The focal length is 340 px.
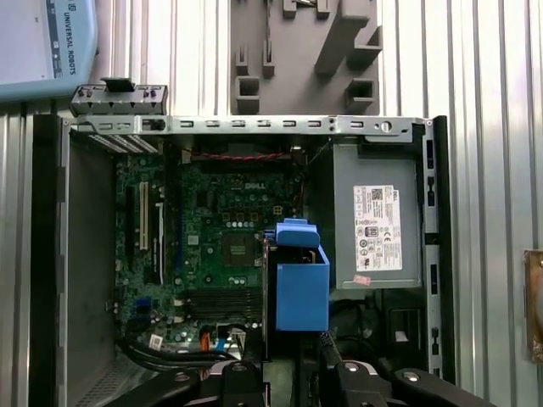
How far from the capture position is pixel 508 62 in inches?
19.09

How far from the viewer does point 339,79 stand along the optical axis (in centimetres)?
46.5

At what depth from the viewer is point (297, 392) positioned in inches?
5.26

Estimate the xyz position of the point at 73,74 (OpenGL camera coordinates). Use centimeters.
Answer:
(-25.0, 16.8, -41.8)

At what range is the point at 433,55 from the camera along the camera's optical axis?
1.575 feet

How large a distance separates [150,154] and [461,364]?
511mm

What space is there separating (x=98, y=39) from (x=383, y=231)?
1.473ft

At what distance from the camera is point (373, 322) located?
0.449m

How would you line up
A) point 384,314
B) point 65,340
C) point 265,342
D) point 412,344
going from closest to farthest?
point 265,342, point 65,340, point 412,344, point 384,314

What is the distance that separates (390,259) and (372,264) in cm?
1.8

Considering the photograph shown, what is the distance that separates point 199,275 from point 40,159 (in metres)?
0.224

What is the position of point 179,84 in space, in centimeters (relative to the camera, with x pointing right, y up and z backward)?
(-12.6, 16.9, -45.8)

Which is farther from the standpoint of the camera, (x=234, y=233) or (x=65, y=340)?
(x=234, y=233)

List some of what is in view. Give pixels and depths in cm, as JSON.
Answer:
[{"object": "grey power supply", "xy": [378, 212], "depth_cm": 30.6}]

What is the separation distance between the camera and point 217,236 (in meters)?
0.435

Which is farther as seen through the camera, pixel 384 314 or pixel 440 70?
pixel 440 70

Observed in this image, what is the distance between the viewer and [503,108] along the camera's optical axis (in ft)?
1.578

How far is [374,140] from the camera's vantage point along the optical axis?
296 mm
